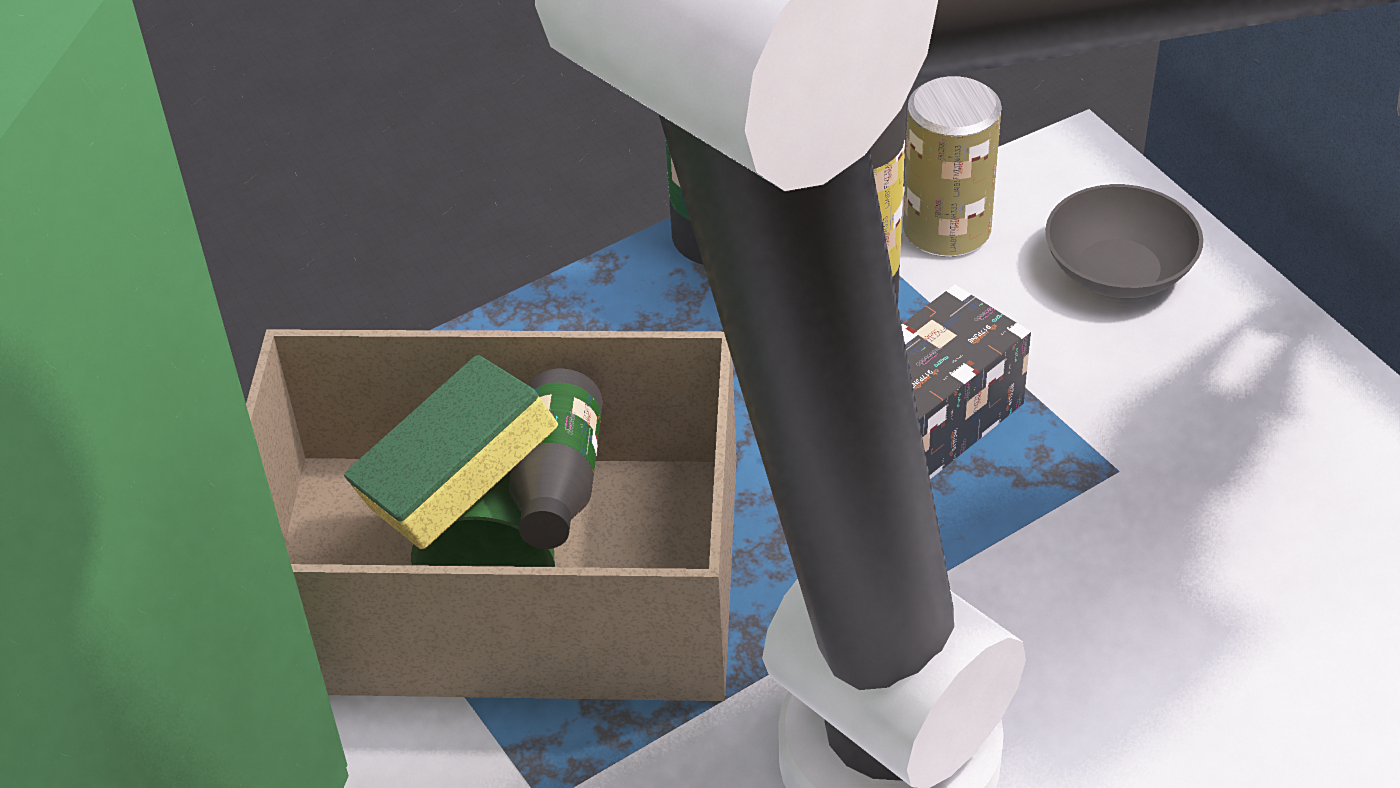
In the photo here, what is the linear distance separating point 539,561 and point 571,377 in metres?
0.12

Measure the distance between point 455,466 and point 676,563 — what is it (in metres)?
0.19

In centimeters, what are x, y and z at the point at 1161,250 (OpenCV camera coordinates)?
(33.9, -10.5, 153.4)

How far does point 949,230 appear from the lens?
1525mm

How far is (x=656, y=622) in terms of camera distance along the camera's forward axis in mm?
1224

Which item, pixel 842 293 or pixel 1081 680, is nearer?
pixel 842 293

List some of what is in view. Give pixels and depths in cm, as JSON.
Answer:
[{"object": "bottle", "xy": [558, 459], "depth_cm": 125.5}, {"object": "sponge", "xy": [451, 450], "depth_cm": 124.3}]

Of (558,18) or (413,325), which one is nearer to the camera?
(558,18)

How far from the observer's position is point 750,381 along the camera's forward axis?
2.995 ft

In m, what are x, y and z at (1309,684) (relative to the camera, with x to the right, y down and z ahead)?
(0.370, 0.176, 1.269)

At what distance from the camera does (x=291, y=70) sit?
8.976 ft

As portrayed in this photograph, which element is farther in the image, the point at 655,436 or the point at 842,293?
the point at 655,436

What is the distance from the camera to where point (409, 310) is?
240.8cm

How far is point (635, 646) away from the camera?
4.073 feet

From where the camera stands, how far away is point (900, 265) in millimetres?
1544

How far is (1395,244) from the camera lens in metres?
1.51

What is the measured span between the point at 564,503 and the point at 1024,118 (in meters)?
1.50

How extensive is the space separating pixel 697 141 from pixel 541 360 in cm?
58.3
